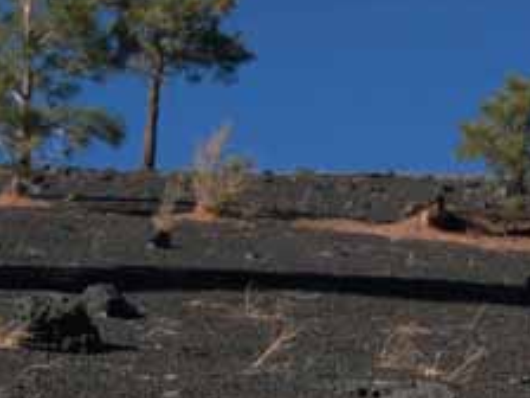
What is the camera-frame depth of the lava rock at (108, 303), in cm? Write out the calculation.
Edge pixels: (81, 299), (139, 307)
Physical size across the line of sight ≈ 35.0 cm
Apparent size = √((139 − 81)² + (307 − 299)²) = 59 px
Focal length ≈ 1860 px
Depth = focal length × physical size ÷ apparent size = 1860 × 35.0 ÷ 59 = 1103.4 cm
